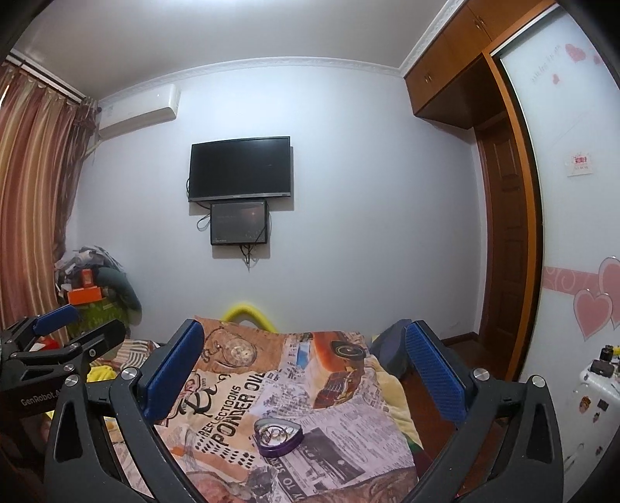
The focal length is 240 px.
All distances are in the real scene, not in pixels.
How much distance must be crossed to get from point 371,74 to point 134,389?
7.777 ft

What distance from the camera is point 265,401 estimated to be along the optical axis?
51.0 centimetres

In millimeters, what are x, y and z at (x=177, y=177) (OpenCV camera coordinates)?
(-950, -600, 1574)

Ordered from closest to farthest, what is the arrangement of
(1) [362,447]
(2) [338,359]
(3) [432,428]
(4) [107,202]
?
(1) [362,447], (2) [338,359], (3) [432,428], (4) [107,202]

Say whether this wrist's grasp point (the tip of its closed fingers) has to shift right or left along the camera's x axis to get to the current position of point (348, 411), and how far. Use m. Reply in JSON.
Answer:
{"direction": "right", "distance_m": 0.109}

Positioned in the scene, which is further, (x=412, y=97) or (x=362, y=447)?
(x=412, y=97)

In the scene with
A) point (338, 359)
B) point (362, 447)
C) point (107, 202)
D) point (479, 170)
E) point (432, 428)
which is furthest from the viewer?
point (479, 170)

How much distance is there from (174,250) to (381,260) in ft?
5.035

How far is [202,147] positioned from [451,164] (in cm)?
204.6

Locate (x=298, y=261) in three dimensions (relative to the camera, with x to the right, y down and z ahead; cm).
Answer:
(-2.6, 3.8, 166.6)

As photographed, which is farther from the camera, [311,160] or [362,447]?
[311,160]

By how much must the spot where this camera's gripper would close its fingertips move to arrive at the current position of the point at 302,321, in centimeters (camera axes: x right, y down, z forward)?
(0.2, 44.1, 156.5)

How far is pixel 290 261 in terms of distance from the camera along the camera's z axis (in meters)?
1.663

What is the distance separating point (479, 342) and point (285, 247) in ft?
6.549

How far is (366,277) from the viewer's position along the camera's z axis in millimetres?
1702

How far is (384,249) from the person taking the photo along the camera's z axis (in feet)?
5.571

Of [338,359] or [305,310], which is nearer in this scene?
[338,359]

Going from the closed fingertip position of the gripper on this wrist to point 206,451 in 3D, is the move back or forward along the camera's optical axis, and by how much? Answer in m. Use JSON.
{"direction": "forward", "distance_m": 0.187}

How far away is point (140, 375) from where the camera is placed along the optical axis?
8.0cm

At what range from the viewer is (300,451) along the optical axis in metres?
0.351

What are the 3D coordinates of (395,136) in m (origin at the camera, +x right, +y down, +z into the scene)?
(0.750, -0.965, 1.654)

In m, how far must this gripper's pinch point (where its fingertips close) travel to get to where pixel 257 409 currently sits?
0.486

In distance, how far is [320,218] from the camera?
165.7cm

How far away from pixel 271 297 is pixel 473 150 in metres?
2.256

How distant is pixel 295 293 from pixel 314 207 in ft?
2.007

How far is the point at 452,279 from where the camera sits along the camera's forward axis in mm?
1759

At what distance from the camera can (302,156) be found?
162.5cm
